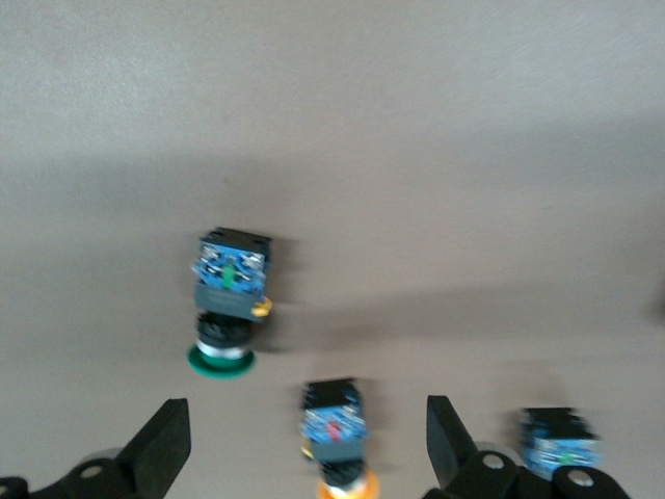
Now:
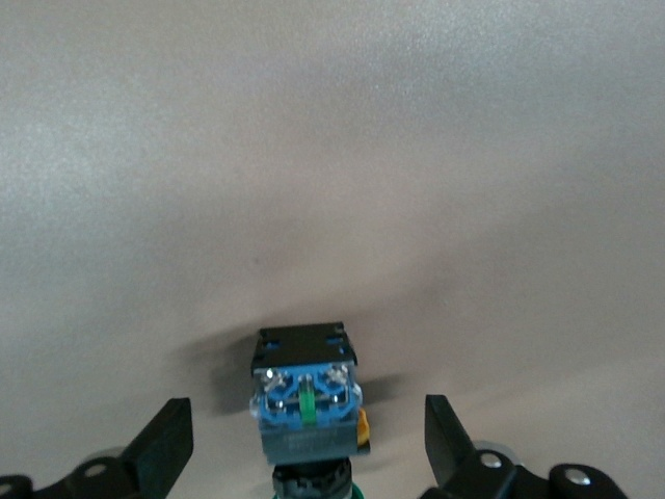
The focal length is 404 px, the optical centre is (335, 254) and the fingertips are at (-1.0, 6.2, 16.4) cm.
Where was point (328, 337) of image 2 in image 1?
[256, 241]
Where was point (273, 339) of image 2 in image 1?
[220, 232]
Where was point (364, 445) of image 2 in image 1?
[259, 317]
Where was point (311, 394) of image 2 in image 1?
[232, 269]
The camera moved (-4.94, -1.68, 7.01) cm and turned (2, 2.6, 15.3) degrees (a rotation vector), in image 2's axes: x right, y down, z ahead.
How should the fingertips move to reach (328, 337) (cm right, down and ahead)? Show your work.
Match in image 1: (256, 241)
Lens distortion: small
Without the rotation = (256, 241) rotated by (-2, -2.6, -15.3) degrees = (238, 279)
Disparity in x = 238 - 328 = -90 px
Pixels from centre = 238 - 335 = -97 px
Depth = (focal length * move right - pixels from centre * move ahead) / disparity = (404 * (-4.94) - (-97) * 7.01) / (-90) = (-1995.76 - (-679.97)) / (-90) = -1315.79 / (-90) = 14.6 cm
Right of the camera = (x - centre x) * depth / focal length = (328 - 335) * 14.6 / 404 = -0.3 cm
Down from the camera = (y - centre y) * depth / focal length = (337 - 254) * 14.6 / 404 = 3.0 cm
Offset = (right, down, depth) - fingertips = (-0.3, 3.0, 14.6) - (-1.0, 6.2, 16.4) = (0.7, -3.2, -1.8) cm
Would closing now pinch that exact spot? no
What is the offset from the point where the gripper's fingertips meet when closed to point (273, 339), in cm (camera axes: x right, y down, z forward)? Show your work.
Match in image 1: (220, 232)
Lens distortion: small
Without the rotation = (220, 232) rotated by (-2, -2.6, -15.3) degrees = (200, 280)
Disparity in x = 200 - 273 = -73 px
Pixels from centre = 200 - 335 = -135 px
Depth = (focal length * move right - pixels from centre * move ahead) / disparity = (404 * (-4.94) - (-135) * 7.01) / (-73) = (-1995.76 - (-946.35)) / (-73) = -1049.41 / (-73) = 14.4 cm
Right of the camera = (x - centre x) * depth / focal length = (273 - 335) * 14.4 / 404 = -2.2 cm
Down from the camera = (y - centre y) * depth / focal length = (339 - 254) * 14.4 / 404 = 3.0 cm
Offset = (right, down, depth) - fingertips = (-2.2, 3.0, 14.4) - (-1.0, 6.2, 16.4) = (-1.2, -3.2, -2.0) cm
Would closing now pinch that exact spot? no
